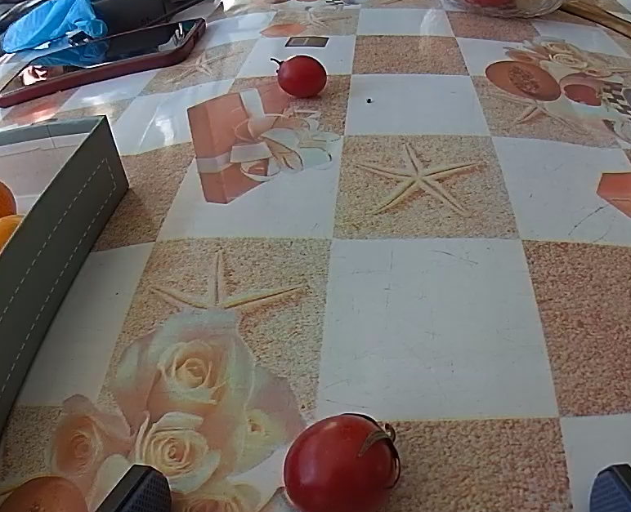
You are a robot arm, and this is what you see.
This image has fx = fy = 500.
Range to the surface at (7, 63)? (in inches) 15.5 inches
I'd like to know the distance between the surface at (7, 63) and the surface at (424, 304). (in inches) 18.3 inches
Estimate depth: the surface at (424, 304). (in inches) 5.6 inches
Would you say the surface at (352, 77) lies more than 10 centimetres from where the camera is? Yes
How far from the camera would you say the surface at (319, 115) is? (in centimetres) 22.8 centimetres
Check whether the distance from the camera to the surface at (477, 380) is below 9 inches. Yes
